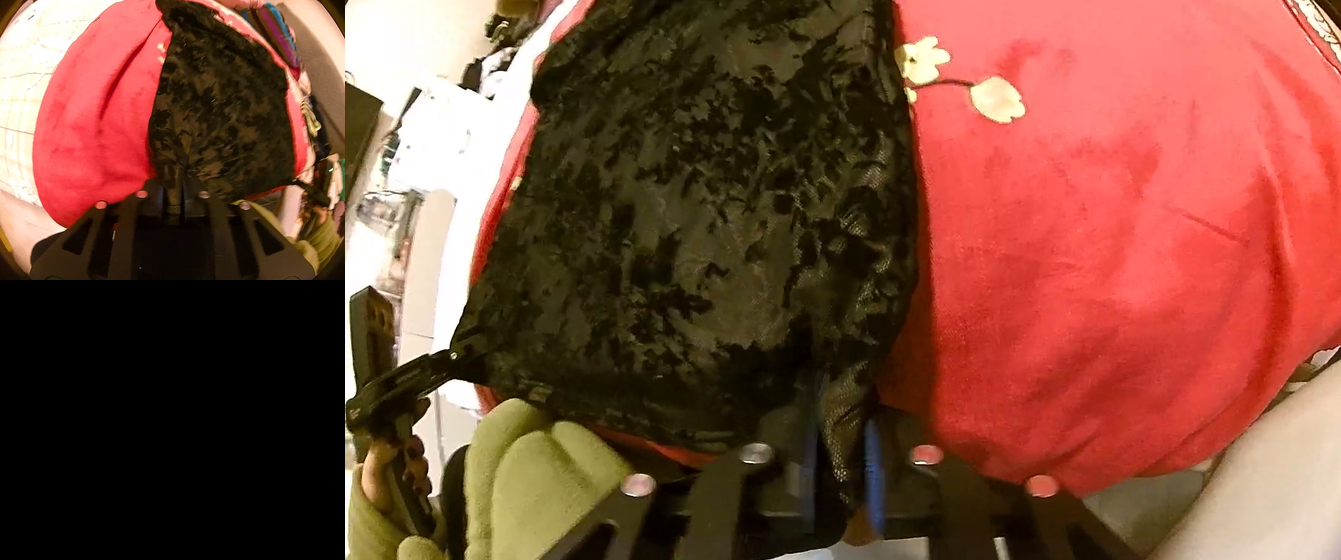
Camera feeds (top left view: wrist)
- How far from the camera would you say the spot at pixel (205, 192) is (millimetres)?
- I'd say 82 mm.
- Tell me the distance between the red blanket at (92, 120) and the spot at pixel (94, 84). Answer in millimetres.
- approx 38 mm
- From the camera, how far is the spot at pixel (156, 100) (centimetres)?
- It's about 13.3 cm away.
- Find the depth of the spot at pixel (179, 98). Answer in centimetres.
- Around 14.3 cm.
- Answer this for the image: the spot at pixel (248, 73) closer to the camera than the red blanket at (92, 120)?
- no
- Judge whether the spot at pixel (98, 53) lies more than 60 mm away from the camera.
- yes
